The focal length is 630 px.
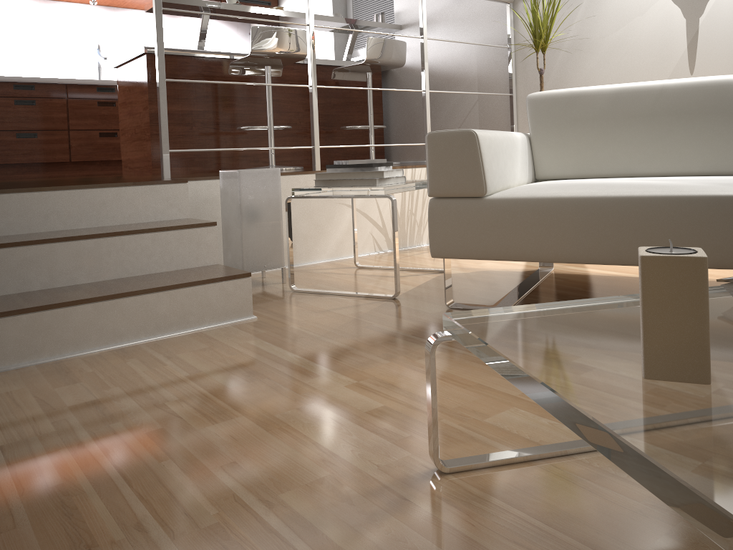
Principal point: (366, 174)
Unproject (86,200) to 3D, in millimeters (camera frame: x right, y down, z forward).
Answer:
(-981, 89, 2193)

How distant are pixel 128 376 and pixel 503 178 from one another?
1.22 m

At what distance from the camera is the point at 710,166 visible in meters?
2.09

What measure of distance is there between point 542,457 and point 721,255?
84 centimetres

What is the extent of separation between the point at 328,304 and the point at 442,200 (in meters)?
0.58

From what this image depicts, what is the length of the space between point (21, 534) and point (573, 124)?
203cm

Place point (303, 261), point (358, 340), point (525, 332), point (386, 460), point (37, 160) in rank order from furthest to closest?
point (37, 160)
point (303, 261)
point (358, 340)
point (386, 460)
point (525, 332)

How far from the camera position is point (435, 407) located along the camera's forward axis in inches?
38.8

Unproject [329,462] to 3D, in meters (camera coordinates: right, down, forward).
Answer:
(-0.06, 0.48, 1.04)

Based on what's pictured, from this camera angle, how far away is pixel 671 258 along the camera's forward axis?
669 mm

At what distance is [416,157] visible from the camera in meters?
4.79

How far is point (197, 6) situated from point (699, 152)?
296 cm

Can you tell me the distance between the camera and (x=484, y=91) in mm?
4213

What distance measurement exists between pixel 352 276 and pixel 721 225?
58.9 inches

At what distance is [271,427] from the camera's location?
119 cm

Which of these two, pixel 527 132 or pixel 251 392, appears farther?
pixel 527 132

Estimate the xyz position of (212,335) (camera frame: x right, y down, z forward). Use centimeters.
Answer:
(-45, 47, 185)

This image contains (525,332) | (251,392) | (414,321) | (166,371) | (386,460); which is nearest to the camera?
(525,332)

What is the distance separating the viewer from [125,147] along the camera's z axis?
4262 mm

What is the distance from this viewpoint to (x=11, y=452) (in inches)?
44.5

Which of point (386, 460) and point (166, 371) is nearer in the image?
point (386, 460)

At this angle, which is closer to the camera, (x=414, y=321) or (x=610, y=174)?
(x=414, y=321)

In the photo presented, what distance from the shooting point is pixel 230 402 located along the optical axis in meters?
1.32
